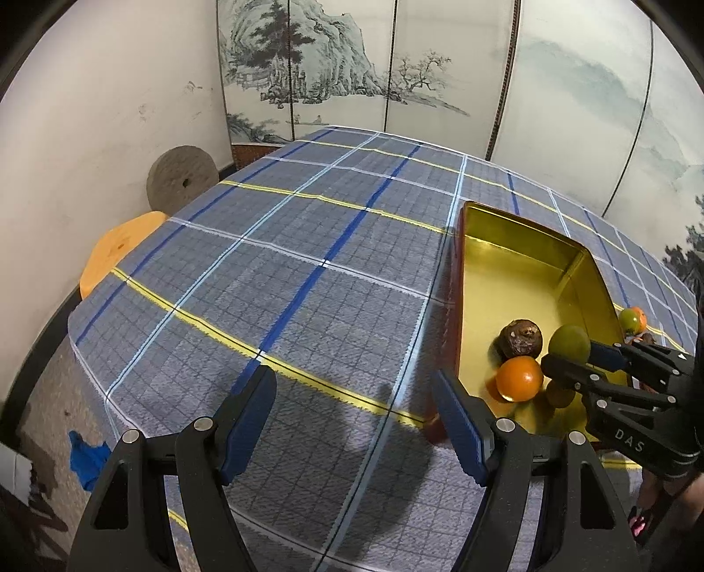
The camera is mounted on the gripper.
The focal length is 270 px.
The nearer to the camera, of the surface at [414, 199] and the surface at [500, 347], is the surface at [500, 347].
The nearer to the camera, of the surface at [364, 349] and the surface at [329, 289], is the surface at [364, 349].
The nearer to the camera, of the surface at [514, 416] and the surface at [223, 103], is the surface at [514, 416].
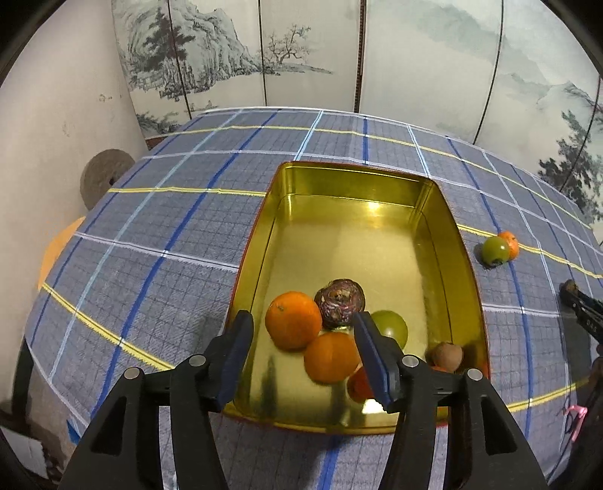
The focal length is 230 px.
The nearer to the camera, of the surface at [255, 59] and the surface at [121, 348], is the surface at [121, 348].
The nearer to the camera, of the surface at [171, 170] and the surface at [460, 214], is the surface at [460, 214].
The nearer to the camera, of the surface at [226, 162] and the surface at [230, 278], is the surface at [230, 278].
